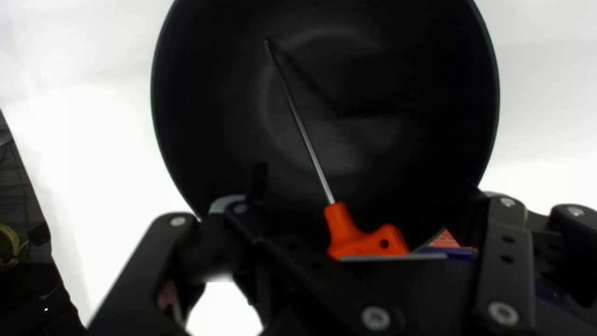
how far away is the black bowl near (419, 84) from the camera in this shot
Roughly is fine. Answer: about 20 centimetres
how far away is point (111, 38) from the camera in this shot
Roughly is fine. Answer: about 25 centimetres
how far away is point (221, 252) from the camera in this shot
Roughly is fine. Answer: about 10 centimetres
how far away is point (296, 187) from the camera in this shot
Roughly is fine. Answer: about 23 centimetres
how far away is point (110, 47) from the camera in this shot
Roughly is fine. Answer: about 25 centimetres
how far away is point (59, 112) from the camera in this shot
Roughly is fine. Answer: about 27 centimetres
